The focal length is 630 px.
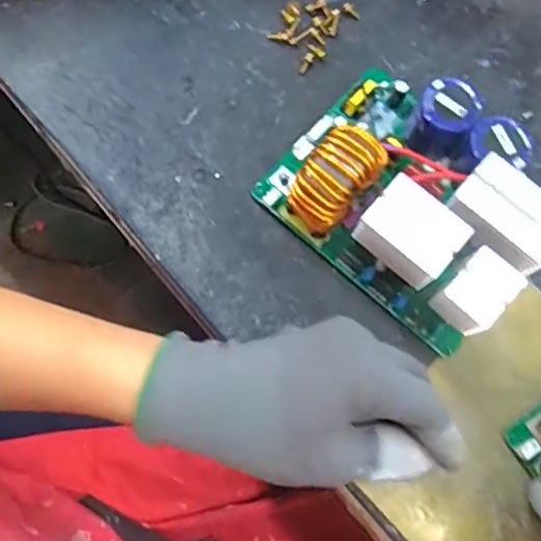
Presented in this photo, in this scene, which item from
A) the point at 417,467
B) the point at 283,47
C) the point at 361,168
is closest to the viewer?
the point at 417,467

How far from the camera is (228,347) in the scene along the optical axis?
0.981ft

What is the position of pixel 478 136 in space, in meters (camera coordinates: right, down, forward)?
(0.118, -0.076, 0.356)

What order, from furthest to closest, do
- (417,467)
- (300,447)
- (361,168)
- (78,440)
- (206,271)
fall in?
(78,440) → (206,271) → (361,168) → (417,467) → (300,447)

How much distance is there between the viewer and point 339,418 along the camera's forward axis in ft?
0.890

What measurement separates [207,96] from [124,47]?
6.6 centimetres

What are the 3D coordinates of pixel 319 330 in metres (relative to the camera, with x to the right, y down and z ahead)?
(0.023, 0.028, 0.294)

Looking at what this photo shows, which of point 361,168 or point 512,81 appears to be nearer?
point 361,168

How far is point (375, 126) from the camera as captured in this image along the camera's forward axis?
0.395m

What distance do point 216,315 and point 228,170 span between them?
3.57 inches

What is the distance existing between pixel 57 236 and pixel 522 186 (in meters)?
0.995

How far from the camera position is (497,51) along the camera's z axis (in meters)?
0.424

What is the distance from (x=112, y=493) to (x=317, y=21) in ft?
1.179

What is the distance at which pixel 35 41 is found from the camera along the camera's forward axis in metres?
0.411

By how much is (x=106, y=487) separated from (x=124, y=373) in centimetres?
19.9

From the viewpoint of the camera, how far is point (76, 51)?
1.349ft

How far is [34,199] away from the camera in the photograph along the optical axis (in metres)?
1.187

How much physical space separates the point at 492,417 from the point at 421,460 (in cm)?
7.4

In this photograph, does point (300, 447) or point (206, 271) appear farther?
point (206, 271)

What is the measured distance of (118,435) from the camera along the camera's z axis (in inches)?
18.38

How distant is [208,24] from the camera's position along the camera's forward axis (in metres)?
0.419

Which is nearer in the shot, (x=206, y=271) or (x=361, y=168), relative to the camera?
(x=361, y=168)

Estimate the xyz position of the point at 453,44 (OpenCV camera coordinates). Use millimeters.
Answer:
(124, -154, 424)
